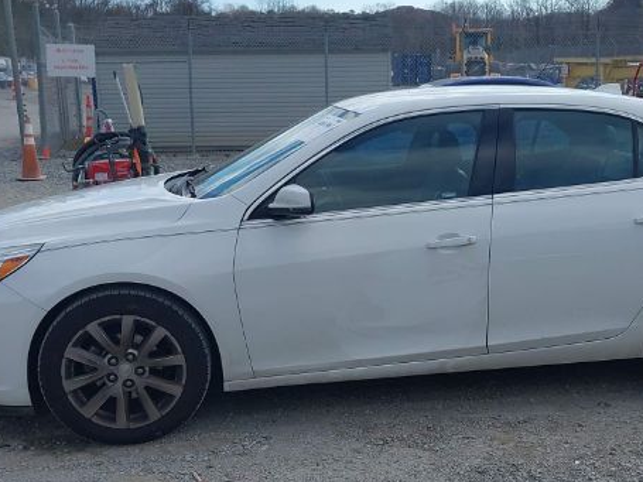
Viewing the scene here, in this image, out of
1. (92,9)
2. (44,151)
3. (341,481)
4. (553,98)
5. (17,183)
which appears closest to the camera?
(341,481)

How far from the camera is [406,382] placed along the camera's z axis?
524 centimetres

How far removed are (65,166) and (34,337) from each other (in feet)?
38.0

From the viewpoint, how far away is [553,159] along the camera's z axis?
15.5ft

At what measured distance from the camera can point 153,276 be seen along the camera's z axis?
14.5 feet

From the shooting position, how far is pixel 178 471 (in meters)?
4.23

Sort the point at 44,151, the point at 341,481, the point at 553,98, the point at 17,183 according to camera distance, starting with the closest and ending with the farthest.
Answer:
the point at 341,481 < the point at 553,98 < the point at 17,183 < the point at 44,151

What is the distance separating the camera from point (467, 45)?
94.0ft

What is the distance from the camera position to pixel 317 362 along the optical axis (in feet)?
15.0

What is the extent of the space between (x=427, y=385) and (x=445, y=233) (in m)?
1.03

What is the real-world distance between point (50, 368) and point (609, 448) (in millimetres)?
2492

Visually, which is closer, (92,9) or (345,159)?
(345,159)

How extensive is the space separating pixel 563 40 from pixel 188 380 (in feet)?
103

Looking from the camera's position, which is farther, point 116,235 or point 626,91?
point 626,91

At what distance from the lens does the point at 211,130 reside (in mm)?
20201

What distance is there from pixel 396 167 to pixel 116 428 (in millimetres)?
1751

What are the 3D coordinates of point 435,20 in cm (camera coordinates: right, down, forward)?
(439, -841, 3780)

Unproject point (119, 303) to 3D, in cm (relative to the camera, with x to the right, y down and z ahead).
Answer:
(-88, 27, 441)

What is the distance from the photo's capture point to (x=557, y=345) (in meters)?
4.69

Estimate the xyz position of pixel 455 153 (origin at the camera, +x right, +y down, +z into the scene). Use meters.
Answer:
(0.64, -0.42, 4.71)

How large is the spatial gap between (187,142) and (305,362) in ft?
52.4

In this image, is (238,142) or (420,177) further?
(238,142)

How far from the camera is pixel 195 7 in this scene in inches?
1774
